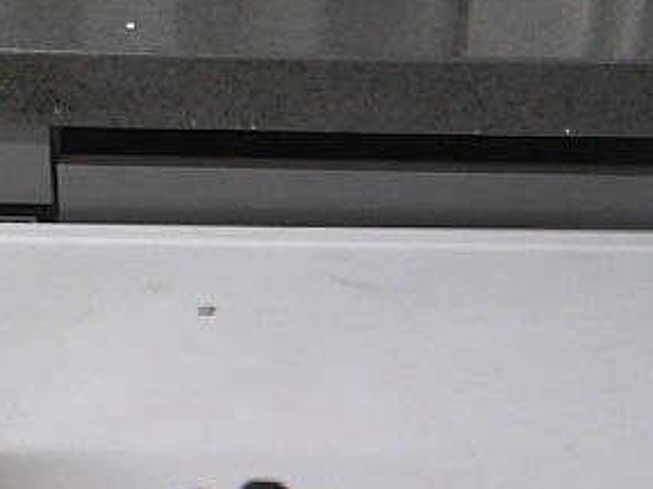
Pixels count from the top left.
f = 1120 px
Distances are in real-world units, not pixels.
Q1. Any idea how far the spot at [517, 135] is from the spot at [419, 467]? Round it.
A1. Around 9 inches

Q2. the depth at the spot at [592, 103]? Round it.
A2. Around 22 inches

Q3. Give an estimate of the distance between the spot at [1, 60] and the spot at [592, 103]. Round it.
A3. Around 11 inches

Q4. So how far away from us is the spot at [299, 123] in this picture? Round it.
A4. Around 22 inches

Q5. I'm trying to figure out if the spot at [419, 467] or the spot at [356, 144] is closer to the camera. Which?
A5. The spot at [419, 467]

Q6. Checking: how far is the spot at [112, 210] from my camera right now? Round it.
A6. Around 23 inches

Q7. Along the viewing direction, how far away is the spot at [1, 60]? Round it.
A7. Around 21 inches

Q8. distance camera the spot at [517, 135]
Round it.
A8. Around 23 inches

